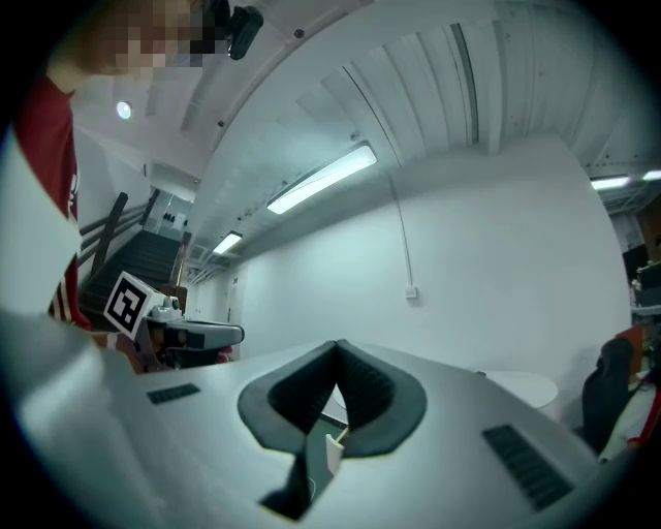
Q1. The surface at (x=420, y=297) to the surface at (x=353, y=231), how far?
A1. Approximately 92.0 centimetres.

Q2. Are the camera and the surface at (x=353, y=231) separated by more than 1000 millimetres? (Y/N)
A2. Y.

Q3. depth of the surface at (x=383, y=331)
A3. Depth: 118.9 centimetres.

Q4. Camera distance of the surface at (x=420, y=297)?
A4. About 109.1 centimetres.

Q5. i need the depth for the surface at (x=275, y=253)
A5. Close to 245.9 centimetres.

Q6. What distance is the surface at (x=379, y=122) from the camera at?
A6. It's roughly 102.4 centimetres from the lens.

